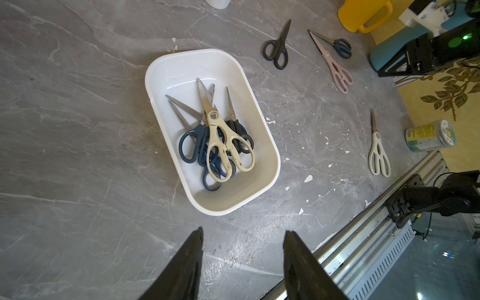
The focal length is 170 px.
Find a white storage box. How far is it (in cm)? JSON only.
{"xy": [174, 71], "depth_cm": 29.0}
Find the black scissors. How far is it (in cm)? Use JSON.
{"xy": [279, 43], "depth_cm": 43.5}
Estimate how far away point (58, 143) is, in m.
0.239
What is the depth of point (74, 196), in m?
0.232
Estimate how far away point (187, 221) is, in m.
0.275
